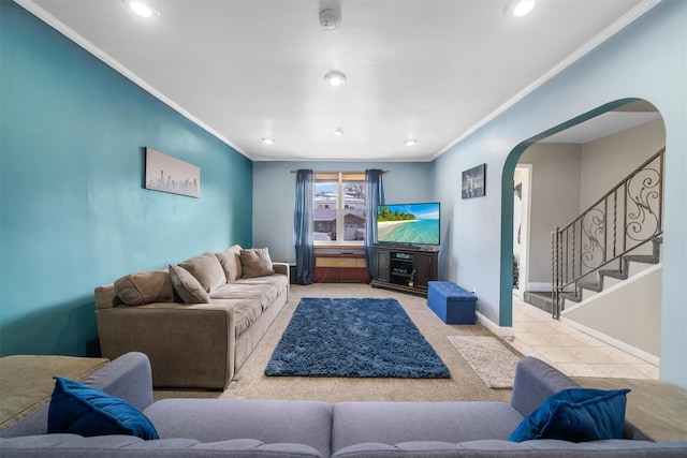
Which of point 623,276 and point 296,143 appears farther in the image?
point 296,143

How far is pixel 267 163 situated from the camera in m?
5.46

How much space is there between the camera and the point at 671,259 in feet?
4.49

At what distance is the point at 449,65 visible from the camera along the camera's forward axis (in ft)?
6.86

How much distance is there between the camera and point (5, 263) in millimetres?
1483

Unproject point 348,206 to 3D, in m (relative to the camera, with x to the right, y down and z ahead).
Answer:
(0.10, -0.48, 5.58)

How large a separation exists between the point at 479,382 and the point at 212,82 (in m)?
3.45

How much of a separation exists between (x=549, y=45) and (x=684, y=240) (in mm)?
1482

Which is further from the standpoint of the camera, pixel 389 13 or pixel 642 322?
pixel 642 322

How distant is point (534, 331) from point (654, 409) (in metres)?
2.40

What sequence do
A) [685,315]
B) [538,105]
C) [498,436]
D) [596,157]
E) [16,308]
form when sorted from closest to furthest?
[498,436] → [685,315] → [16,308] → [538,105] → [596,157]

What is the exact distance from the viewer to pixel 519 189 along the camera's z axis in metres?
4.94

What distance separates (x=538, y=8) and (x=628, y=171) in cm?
357

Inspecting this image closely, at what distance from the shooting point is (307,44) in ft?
6.04

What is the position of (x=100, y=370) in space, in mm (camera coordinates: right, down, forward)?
(-1024, 597, 1098)

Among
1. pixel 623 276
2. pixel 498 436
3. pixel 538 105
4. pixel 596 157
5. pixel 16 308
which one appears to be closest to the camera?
pixel 498 436

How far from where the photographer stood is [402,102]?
9.00 ft

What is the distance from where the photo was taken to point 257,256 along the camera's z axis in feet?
13.0

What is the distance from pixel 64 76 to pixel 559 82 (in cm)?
367

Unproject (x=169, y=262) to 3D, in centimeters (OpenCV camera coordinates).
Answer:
(-189, 36, 283)

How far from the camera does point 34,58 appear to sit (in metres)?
1.61

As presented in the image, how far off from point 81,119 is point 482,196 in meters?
3.96

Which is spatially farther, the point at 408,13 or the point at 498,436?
the point at 408,13
